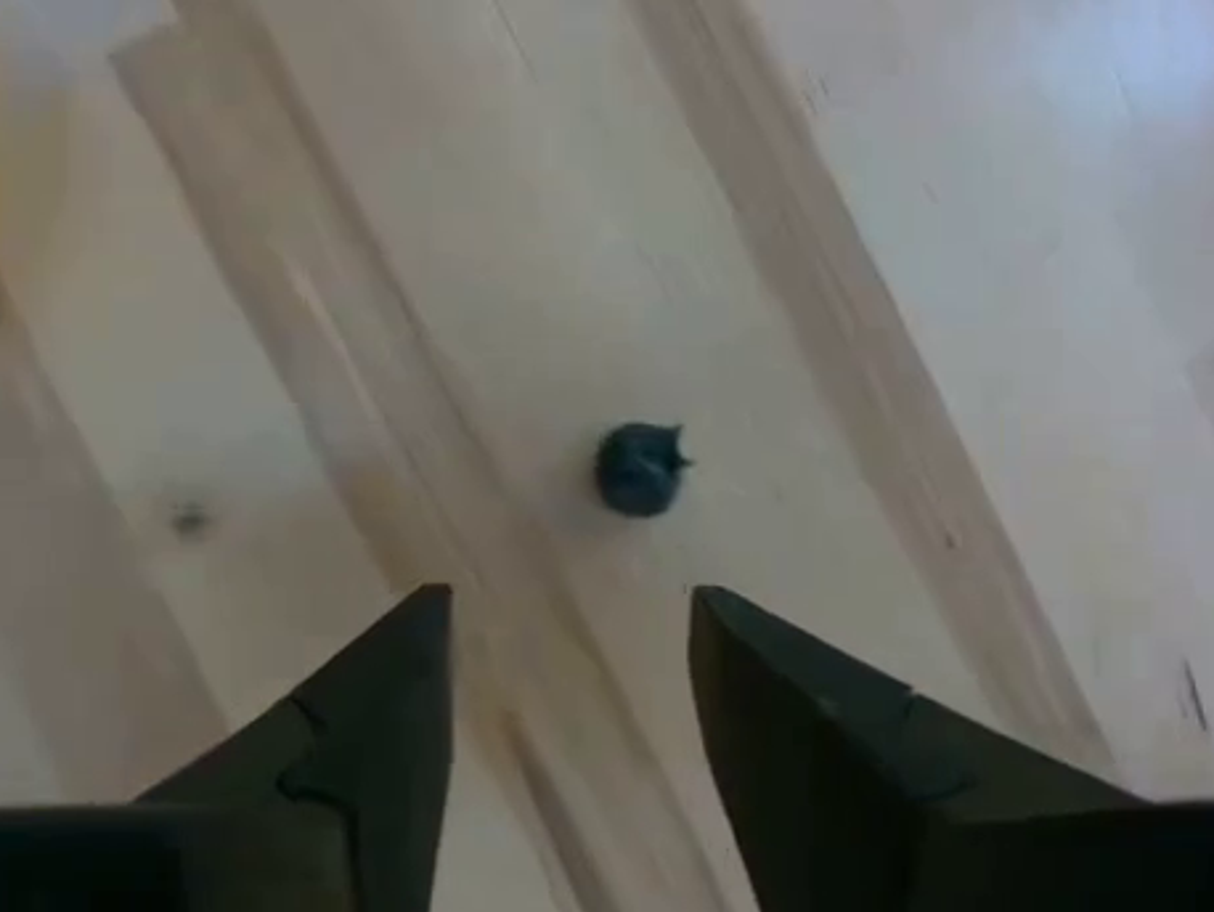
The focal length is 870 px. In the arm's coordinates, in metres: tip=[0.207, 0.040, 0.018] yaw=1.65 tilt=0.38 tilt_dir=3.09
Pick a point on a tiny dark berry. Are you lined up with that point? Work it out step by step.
Tiny dark berry: pixel (642, 465)
Where the gripper would land: (565, 591)
Offset right in the image ≈ 0.014 m
Offset up in the image ≈ 0.021 m
Image right, in the arm's axes = (cos(yaw), sin(yaw)) = (cos(1.65), sin(1.65)) = (-0.079, 0.997)
Image up, in the arm's axes = (-sin(yaw), cos(yaw)) = (-0.997, -0.079)
Move = offset right × image right + offset up × image up = 0.014 × (-0.079, 0.997) + 0.021 × (-0.997, -0.079) = (-0.022, 0.012) m
Goal = tip + move = (0.207, 0.040) + (-0.022, 0.012) = (0.185, 0.052) m
Distance to move = √((-0.022)² + 0.012²) = 0.025 m
Lined up (within 0.02 m)? 0.025 ≥ 0.02, so no
